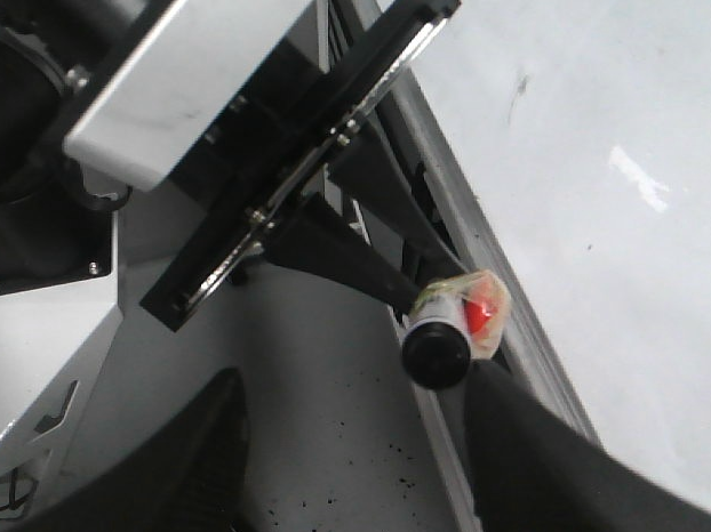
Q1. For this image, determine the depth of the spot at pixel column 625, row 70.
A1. 27.6 cm

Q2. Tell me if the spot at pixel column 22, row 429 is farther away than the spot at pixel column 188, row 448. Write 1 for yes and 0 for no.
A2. 1

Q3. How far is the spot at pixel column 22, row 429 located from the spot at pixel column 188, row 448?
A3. 37.8 cm

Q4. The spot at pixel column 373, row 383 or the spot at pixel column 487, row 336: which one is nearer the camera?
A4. The spot at pixel column 487, row 336

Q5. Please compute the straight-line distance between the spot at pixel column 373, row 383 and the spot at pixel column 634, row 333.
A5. 100.2 cm

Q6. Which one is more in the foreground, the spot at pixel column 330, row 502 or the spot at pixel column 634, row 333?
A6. The spot at pixel column 634, row 333

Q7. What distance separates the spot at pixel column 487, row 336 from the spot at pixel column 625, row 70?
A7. 18.7 cm

